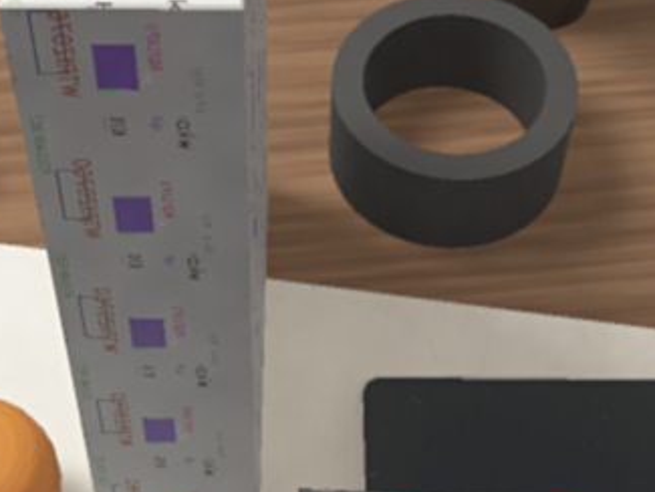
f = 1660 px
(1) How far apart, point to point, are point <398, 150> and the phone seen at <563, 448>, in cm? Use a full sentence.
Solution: The straight-line distance between point <398, 150> and the phone seen at <563, 448> is 13.4 cm.
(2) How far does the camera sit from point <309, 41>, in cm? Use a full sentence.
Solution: Seen from the camera, point <309, 41> lies at a depth of 77.1 cm.
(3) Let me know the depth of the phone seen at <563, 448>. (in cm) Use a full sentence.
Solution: Along the camera's viewing axis, the phone seen at <563, 448> is 64.3 cm out.
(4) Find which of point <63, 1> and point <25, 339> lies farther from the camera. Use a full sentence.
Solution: Of point <63, 1> and point <25, 339>, the more distant from the viewpoint is point <25, 339>.
